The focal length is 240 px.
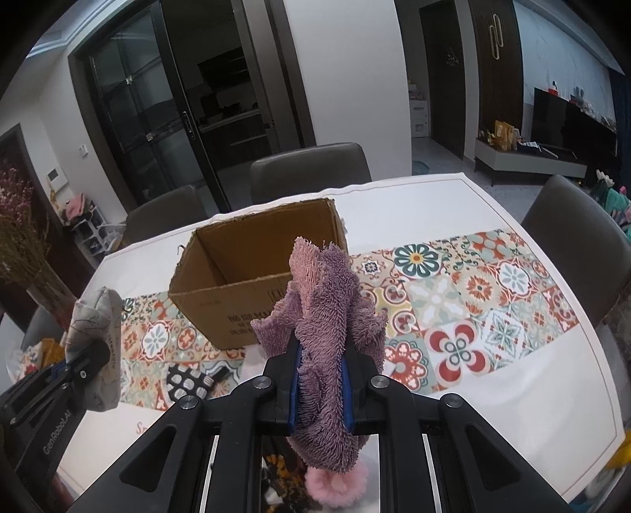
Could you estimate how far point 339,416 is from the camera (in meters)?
0.08

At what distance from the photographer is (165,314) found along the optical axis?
46.4 centimetres

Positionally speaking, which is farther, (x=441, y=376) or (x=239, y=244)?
(x=239, y=244)

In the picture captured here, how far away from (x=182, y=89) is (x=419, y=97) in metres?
3.25

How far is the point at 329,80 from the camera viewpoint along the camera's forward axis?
104.1 centimetres

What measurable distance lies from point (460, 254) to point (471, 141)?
256.3 centimetres

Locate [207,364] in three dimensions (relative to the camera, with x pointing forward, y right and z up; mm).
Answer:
(366, -192, -159)

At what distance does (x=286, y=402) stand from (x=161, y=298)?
0.58m

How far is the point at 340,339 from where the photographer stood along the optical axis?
4.05 inches

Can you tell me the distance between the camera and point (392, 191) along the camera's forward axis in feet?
2.08

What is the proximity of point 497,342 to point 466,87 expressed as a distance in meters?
2.85

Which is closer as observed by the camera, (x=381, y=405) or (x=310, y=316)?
(x=381, y=405)

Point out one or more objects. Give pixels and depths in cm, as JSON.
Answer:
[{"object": "dotted black-and-white cloth", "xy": [189, 381], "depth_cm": 31.1}, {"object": "fluffy purple-pink towel", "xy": [327, 308], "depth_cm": 11.3}]

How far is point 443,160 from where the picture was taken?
242.5 cm

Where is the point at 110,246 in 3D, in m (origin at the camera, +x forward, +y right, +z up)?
(1.417, -1.686, 0.207)

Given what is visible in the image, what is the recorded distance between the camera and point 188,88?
95.02 inches

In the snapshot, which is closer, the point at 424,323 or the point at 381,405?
the point at 381,405

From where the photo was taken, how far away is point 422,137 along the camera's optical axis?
10.046 ft
